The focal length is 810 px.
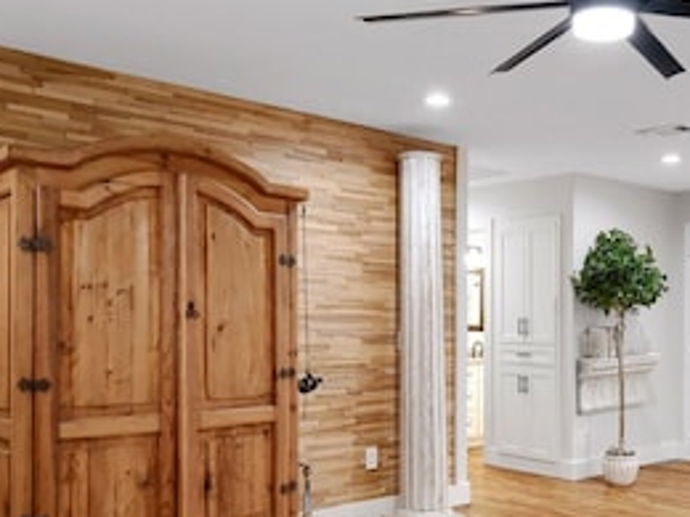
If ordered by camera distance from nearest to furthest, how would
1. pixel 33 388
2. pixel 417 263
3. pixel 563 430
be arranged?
1. pixel 33 388
2. pixel 417 263
3. pixel 563 430

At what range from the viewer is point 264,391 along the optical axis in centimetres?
410

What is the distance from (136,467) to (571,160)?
3815mm

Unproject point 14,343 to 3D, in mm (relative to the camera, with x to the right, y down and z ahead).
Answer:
(-1276, 352, 3568)

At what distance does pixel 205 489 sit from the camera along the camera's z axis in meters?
3.89

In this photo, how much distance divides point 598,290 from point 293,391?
300 centimetres

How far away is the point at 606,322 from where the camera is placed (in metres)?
6.50

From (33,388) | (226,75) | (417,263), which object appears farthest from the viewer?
(417,263)

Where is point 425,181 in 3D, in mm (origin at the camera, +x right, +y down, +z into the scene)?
(543, -489, 5223)

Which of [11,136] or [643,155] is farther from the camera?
[643,155]

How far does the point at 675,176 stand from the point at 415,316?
9.39ft

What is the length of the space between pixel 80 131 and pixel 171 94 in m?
0.52

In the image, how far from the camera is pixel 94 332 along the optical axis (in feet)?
12.2

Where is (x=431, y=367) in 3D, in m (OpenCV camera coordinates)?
(0.57, 0.70, 5.15)

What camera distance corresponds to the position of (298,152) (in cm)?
503

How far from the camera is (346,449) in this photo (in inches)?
200

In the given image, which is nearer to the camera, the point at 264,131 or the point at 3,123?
the point at 3,123

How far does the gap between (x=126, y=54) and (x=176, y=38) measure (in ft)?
1.28

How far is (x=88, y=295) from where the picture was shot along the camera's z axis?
12.2ft

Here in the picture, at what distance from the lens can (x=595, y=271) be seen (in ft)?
20.1

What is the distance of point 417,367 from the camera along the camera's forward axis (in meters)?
5.14

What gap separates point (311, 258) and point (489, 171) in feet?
7.05
